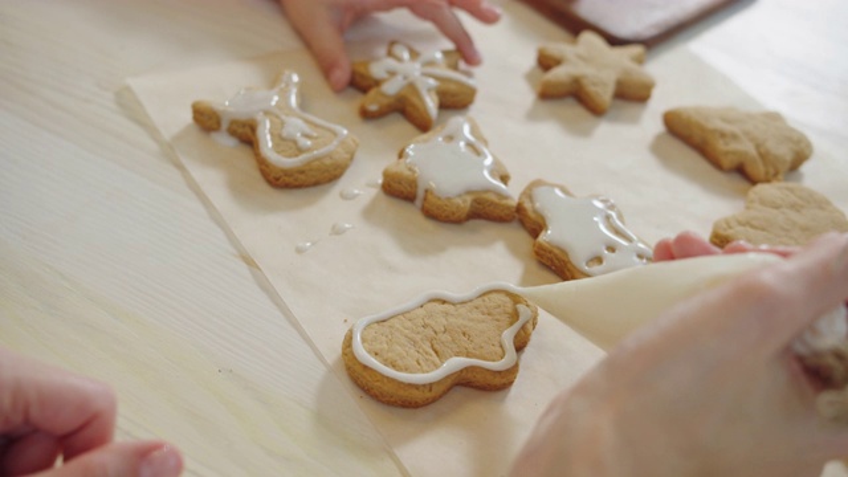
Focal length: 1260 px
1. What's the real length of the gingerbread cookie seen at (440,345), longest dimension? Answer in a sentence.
The actual length of the gingerbread cookie seen at (440,345) is close to 8.1 centimetres.
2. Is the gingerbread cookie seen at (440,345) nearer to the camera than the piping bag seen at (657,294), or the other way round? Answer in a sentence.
Measured from the camera, the closer of the piping bag seen at (657,294) and the gingerbread cookie seen at (440,345) is the piping bag.
